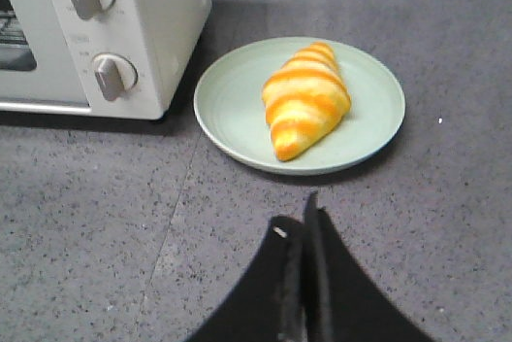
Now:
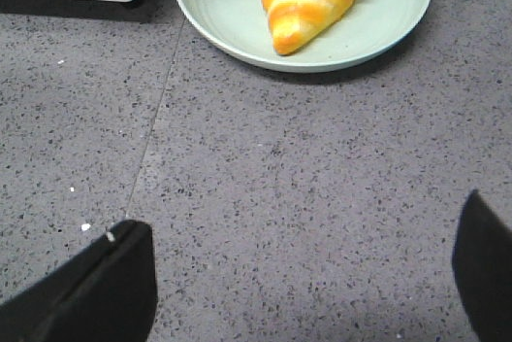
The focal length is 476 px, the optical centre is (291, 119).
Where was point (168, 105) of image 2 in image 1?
[184, 203]
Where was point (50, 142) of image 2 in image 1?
[82, 234]
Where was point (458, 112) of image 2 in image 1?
[432, 209]
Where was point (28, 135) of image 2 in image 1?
[63, 229]
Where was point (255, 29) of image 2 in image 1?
[259, 141]
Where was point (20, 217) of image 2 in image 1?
[53, 299]
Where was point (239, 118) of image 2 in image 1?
[245, 213]
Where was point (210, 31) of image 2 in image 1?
[223, 142]
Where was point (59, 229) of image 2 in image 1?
[86, 310]
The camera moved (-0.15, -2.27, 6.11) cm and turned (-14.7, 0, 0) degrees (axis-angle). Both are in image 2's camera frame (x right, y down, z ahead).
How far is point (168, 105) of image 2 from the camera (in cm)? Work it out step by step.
Same point in image 1: (184, 203)
Lens distortion: small
With the camera's turn undone = (184, 203) rotated by (14.7, 0, 0) degrees = (185, 80)
Parallax in y = 80 - 105 = -25 px
Pixels from centre = 80 - 119 = -39 px
Depth = (focal length * move down - pixels from centre * move ahead) / parallax = (476 * (-2.27) - (-39) * 6.11) / (-25) = (-1080.52 - (-238.29)) / (-25) = -842.23 / (-25) = 33.7 cm
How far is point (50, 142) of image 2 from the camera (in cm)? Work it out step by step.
Same point in image 1: (82, 234)
Lens distortion: small
With the camera's turn undone = (82, 234) rotated by (14.7, 0, 0) degrees = (88, 110)
Parallax in x = 88 - 50 = 38 px
Pixels from centre = 88 - 291 = -203 px
Depth = (focal length * move right - pixels from centre * move ahead) / parallax = (476 * (-0.15) - (-203) * 6.11) / 38 = (-71.4 - (-1240.33)) / 38 = 1168.93 / 38 = 30.8 cm
